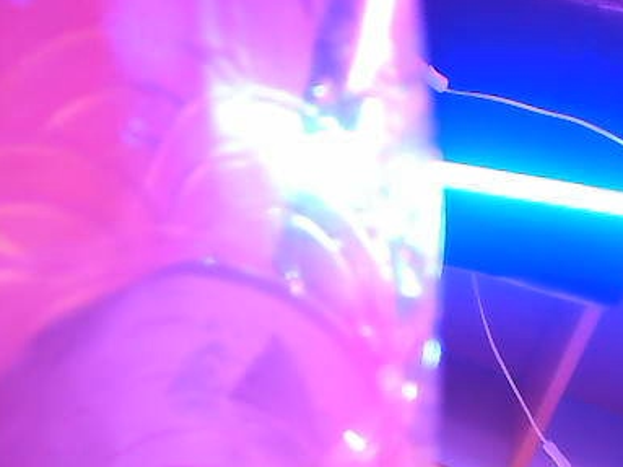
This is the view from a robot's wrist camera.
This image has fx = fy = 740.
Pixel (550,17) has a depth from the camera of one hundred twelve centimetres.
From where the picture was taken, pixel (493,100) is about one hundred sixteen centimetres away.
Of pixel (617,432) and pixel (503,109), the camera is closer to pixel (503,109).
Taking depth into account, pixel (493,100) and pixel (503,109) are two centimetres apart.
